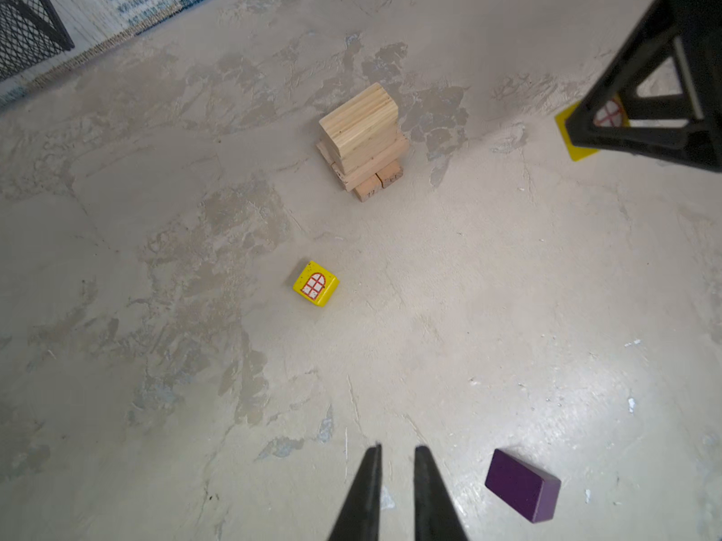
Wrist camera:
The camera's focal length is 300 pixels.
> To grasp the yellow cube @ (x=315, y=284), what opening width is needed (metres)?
Around 0.03 metres.
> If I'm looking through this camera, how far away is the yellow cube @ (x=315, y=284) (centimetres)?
Around 27 centimetres.
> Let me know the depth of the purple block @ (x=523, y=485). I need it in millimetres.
Around 233 millimetres.
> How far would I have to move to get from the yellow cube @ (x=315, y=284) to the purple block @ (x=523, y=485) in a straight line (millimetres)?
Around 224 millimetres.
